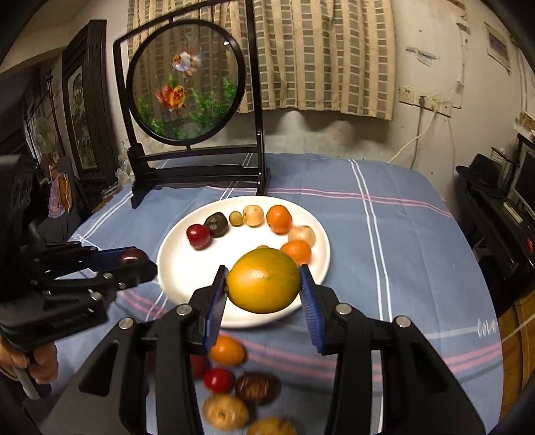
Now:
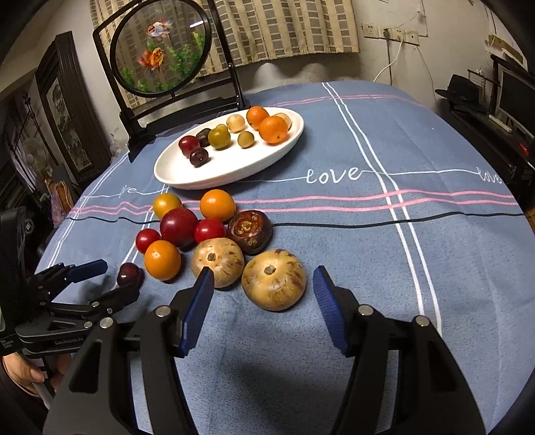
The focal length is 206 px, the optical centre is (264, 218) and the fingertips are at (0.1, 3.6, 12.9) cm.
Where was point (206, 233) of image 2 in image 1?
[215, 383]
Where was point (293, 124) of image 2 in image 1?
[316, 243]
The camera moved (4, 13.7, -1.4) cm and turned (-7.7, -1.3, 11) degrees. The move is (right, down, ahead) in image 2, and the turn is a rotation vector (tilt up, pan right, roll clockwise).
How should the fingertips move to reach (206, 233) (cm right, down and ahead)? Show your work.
Same point in image 1: (215, 383)
Lens distortion: too large to triangulate
Depth by eye ~ 18.6 cm
Right of the camera ~ -5.4 cm
Down from the camera ~ 1.4 cm
Offset = (right, down, depth) - fingertips = (-5.4, 1.4, 18.6) - (0.1, 3.6, 12.9) = (-5.5, -2.2, 5.7) cm
Would closing now pinch that exact spot? no
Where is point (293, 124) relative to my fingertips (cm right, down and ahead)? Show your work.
Same point in image 1: (316, 243)
Lens distortion: too large to triangulate
Depth by eye ~ 31.2 cm
Right of the camera ~ 4.7 cm
Down from the camera ~ -15.4 cm
Offset = (right, down, depth) - fingertips = (4.7, -15.4, 31.2) - (0.1, 3.6, 12.9) = (4.6, -19.0, 18.3) cm
Would closing now pinch that exact spot? no
